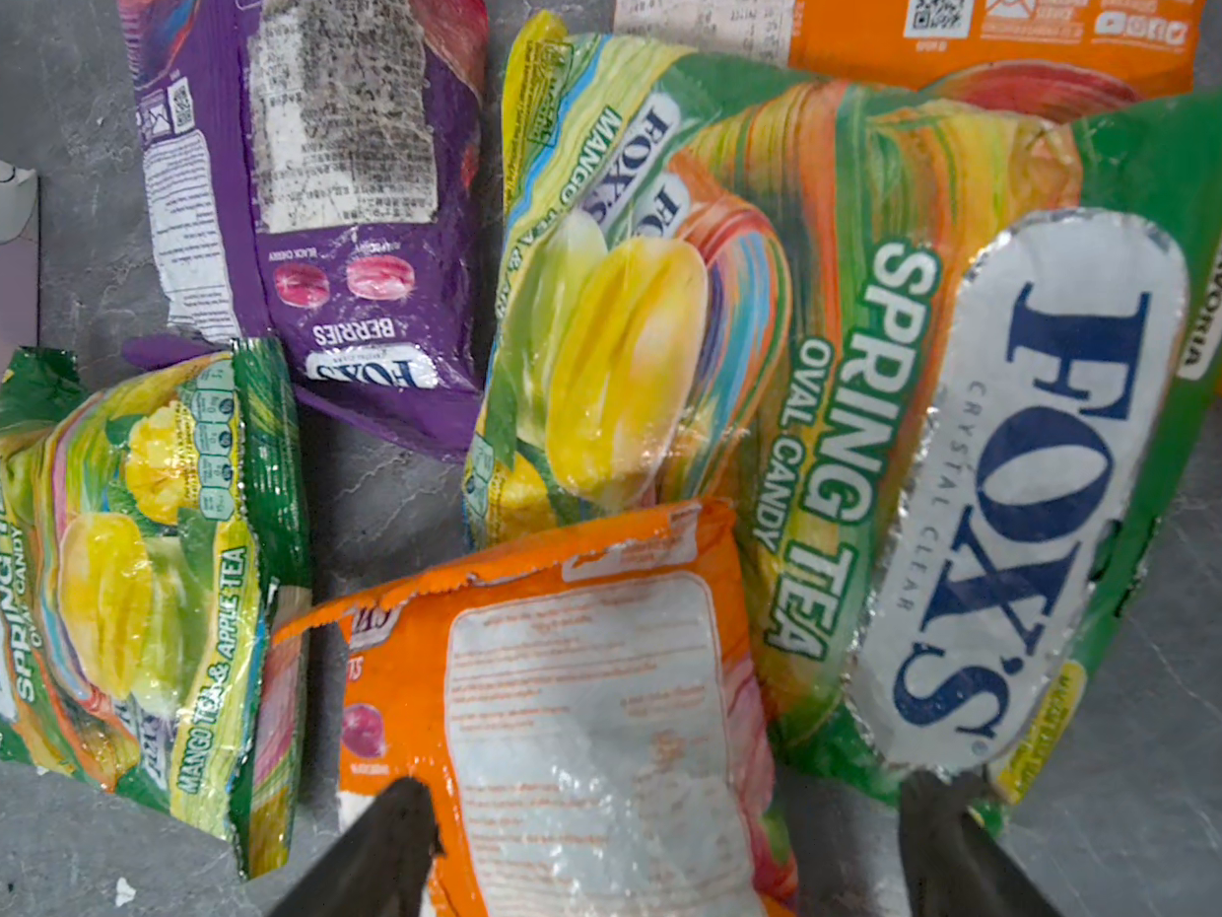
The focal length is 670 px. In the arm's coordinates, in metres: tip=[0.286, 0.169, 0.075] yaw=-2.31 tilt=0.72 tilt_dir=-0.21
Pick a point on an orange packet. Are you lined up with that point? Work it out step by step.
Orange packet: at (551, 686)
Going straight down, the gripper lands at: (691, 778)
Gap right in the picture ≈ -0.026 m
Gap up in the picture ≈ 0.012 m
Picture right, in the arm's axes = (cos(yaw), sin(yaw)) = (cos(-2.31), sin(-2.31)) = (-0.674, -0.739)
Picture up, in the arm's axes = (-sin(yaw), cos(yaw)) = (0.739, -0.674)
Move = gap right × picture right + gap up × picture up = -0.026 × (-0.674, -0.739) + 0.012 × (0.739, -0.674) = (0.026, 0.011) m
New position = tip + move = (0.286, 0.169) + (0.026, 0.011) = (0.312, 0.180) m
Length of the move = √(0.026² + 0.011²) = 0.028 m
Lined up (within 0.02 m)? 0.028 ≥ 0.02, so no
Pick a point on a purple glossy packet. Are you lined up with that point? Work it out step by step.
Purple glossy packet: at (302, 8)
Going straight down, the gripper lands at: (691, 778)
Gap right in the picture ≈ -0.100 m
Gap up in the picture ≈ 0.158 m
Picture right, in the arm's axes = (cos(yaw), sin(yaw)) = (cos(-2.31), sin(-2.31)) = (-0.674, -0.739)
Picture up, in the arm's axes = (-sin(yaw), cos(yaw)) = (0.739, -0.674)
Move = gap right × picture right + gap up × picture up = -0.100 × (-0.674, -0.739) + 0.158 × (0.739, -0.674) = (0.184, -0.033) m
New position = tip + move = (0.286, 0.169) + (0.184, -0.033) = (0.470, 0.136) m
Length of the move = √(0.184² + (-0.033)²) = 0.187 m
Lined up (within 0.02 m)? 0.187 ≥ 0.02, so no
